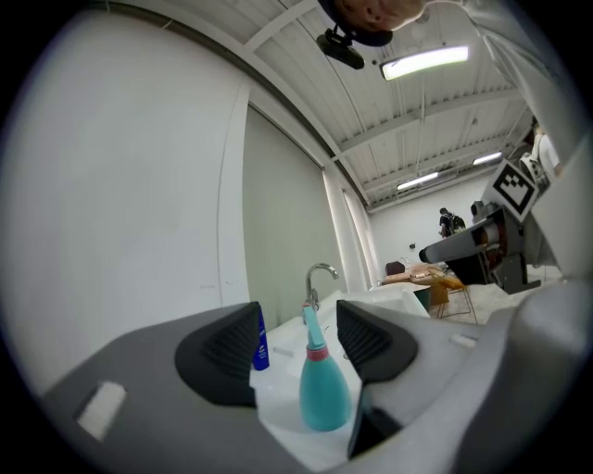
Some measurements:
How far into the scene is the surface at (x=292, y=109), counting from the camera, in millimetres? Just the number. 1381
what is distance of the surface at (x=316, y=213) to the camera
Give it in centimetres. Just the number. 146.5
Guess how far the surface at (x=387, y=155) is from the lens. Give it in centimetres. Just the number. 240.0
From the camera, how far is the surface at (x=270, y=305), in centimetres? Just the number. 62.5
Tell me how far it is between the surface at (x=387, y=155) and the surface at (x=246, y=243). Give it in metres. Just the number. 3.251
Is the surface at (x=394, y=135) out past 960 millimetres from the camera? yep
